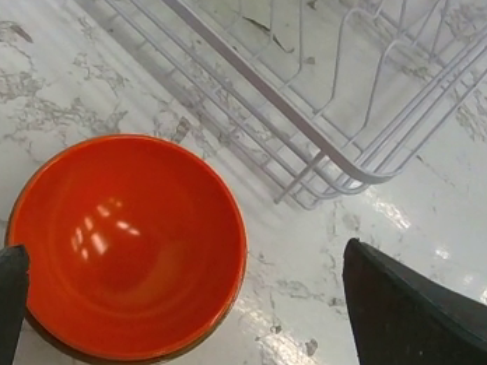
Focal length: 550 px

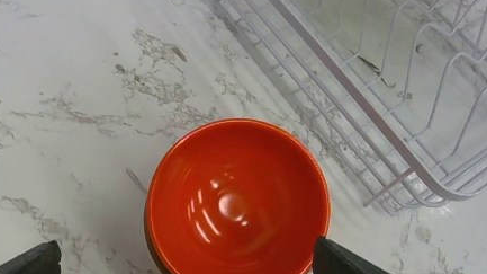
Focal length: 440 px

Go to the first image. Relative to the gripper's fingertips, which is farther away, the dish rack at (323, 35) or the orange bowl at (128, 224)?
The dish rack.
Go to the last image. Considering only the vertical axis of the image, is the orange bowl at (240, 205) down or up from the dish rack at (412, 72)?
Down.
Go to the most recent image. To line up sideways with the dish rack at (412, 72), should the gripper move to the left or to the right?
Right.
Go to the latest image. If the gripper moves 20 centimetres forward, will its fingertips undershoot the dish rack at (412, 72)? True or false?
True.
